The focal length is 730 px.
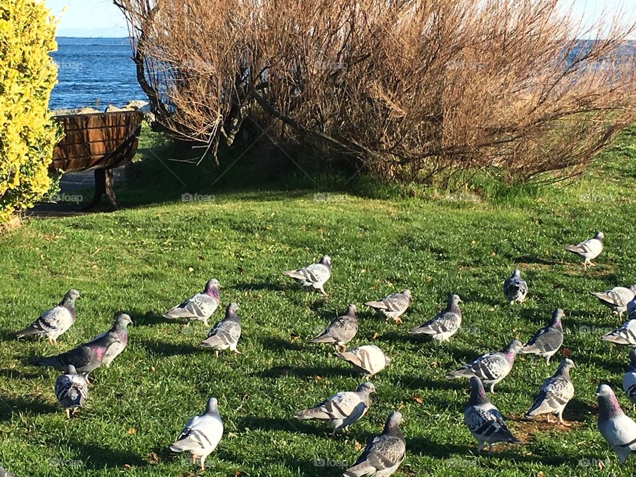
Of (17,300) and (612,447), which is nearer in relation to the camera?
(612,447)

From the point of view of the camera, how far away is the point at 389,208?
46.3 ft

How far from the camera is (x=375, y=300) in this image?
30.3ft

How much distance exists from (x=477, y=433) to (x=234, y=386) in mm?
2285

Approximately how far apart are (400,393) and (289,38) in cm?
1003

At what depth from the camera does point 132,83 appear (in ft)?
224

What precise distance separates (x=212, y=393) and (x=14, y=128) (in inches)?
224

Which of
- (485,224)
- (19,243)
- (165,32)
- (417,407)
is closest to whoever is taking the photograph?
(417,407)

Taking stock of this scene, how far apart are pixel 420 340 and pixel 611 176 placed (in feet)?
38.9

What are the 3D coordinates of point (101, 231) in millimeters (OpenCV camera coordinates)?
(-3547, -114, 12008)

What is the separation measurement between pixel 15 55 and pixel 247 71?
21.3 ft

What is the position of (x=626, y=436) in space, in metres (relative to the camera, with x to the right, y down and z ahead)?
(2.35, 1.51, 5.59)

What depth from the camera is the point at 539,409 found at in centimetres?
616

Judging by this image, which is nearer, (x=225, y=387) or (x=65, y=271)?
(x=225, y=387)

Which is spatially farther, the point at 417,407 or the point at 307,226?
the point at 307,226

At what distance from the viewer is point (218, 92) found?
15.5 m

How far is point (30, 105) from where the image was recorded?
10.7m

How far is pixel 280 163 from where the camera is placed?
1688 centimetres

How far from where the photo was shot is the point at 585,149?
15312 millimetres

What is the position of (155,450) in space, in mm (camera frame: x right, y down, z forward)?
(-1258, 1642, 5680)

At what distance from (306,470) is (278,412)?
0.96m

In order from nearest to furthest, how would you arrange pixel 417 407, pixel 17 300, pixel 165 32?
pixel 417 407, pixel 17 300, pixel 165 32

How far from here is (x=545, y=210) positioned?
14.3 meters
